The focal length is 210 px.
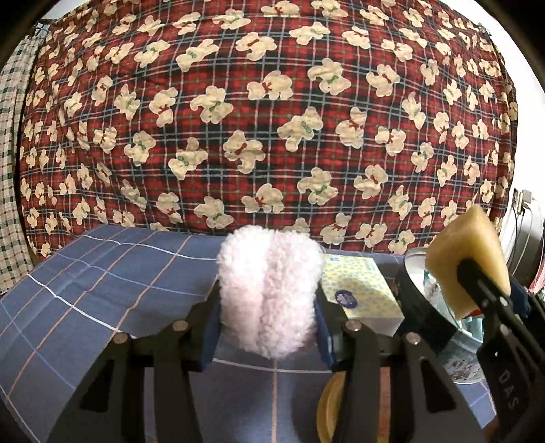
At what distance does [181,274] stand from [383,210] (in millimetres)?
407

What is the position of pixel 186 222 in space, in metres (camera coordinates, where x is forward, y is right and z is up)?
(0.408, -0.166, 0.022)

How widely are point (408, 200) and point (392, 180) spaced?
0.07 m

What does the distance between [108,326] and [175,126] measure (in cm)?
33.0

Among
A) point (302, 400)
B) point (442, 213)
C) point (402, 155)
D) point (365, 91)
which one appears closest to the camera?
point (302, 400)

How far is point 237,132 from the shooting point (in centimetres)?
31.9

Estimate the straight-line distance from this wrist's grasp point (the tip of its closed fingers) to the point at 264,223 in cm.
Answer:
27.8

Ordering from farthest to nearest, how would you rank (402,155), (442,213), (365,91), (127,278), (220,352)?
(442,213) > (402,155) > (365,91) > (127,278) > (220,352)

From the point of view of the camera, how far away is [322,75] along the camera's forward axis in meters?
0.27

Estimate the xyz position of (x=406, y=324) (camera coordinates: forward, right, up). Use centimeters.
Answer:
(19.3, 17.0, -11.1)

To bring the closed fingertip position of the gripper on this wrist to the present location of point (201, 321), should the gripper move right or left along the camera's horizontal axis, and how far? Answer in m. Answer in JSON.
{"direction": "left", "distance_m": 0.028}

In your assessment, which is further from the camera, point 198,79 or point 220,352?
point 198,79

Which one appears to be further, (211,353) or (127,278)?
(127,278)

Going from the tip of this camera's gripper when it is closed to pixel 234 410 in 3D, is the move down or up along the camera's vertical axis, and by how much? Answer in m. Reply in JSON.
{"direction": "down", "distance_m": 0.112}

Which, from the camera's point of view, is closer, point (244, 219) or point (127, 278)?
point (127, 278)

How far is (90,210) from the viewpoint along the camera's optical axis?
1.376 feet

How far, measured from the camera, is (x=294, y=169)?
0.35 meters

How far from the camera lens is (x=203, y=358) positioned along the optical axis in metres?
0.07

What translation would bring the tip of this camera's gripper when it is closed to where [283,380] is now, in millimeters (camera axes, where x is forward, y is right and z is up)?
(27, 16, -101)

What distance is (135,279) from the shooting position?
261 millimetres

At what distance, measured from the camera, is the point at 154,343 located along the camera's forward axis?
0.07m

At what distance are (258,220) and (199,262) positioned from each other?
138 millimetres

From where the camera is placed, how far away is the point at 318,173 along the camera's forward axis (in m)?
0.35

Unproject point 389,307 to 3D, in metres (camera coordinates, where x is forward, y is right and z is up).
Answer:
(0.182, 0.130, -0.079)

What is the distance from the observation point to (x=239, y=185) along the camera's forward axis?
0.36m

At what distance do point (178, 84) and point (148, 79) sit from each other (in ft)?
0.24

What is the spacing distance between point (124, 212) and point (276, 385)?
0.48 metres
